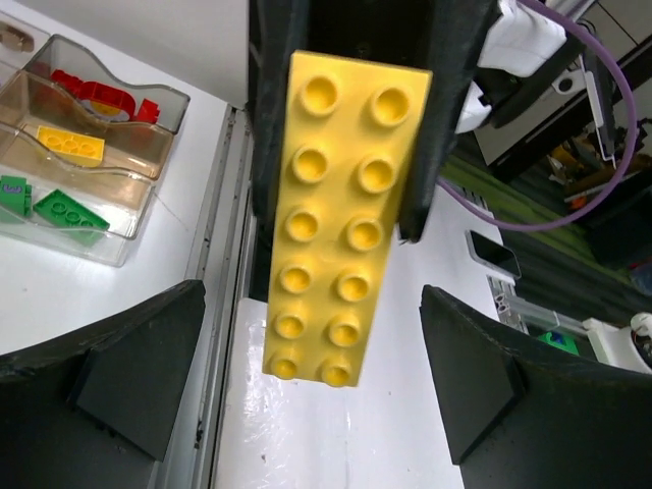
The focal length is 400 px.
### As pictured, is the green lego located at (57, 208) to the right or the left of the gripper fingers?
left

### Camera-relative depth: does the yellow lego located at (354, 112) move closer or farther to get to the green lego located at (57, 208)?
farther

### Against the yellow lego located at (354, 112), is the green lego located at (57, 208) positioned right or left in this shot?
left

